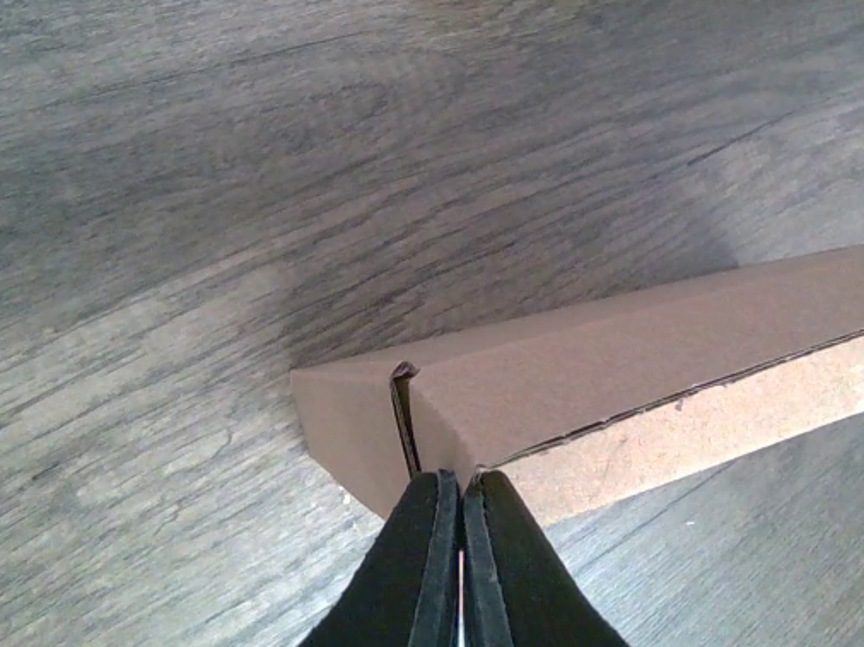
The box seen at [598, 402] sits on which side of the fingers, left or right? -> Right, that's it.
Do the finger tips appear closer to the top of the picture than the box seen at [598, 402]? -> No.
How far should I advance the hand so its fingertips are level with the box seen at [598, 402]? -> Roughly 20 millimetres ahead of the tips.
